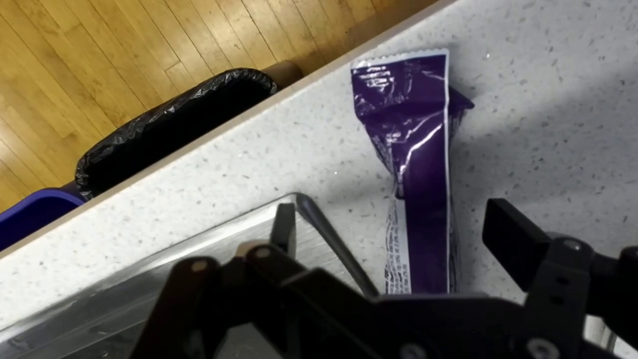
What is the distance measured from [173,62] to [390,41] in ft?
3.299

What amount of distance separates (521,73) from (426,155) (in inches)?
2.39

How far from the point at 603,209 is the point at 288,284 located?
175 mm

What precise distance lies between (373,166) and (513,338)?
11.4 cm

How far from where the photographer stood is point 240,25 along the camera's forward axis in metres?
0.973

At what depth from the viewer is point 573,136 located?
0.552 feet

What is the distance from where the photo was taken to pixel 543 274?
0.094 meters

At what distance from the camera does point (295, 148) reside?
177 millimetres

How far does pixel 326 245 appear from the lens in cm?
19.7

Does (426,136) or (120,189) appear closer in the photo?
(426,136)

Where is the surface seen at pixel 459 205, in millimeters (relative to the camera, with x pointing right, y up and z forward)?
(70, -15, 186)

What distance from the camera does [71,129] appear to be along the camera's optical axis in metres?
1.118

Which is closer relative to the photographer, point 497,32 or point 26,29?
point 497,32

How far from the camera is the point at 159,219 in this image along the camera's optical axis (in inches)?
7.82

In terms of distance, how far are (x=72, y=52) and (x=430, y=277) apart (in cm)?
120.2

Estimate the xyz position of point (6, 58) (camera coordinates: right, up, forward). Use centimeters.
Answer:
(-90.0, 33.4, 103.8)

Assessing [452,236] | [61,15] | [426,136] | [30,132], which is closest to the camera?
[426,136]

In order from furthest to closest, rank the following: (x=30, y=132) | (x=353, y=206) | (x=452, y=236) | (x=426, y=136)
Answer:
(x=30, y=132) > (x=353, y=206) > (x=452, y=236) > (x=426, y=136)

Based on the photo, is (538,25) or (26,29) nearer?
(538,25)

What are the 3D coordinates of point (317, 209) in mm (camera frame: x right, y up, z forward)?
(-2, -18, 190)

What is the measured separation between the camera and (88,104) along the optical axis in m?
1.081

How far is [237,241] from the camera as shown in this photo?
19.6cm

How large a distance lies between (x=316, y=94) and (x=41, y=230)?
18.4 centimetres
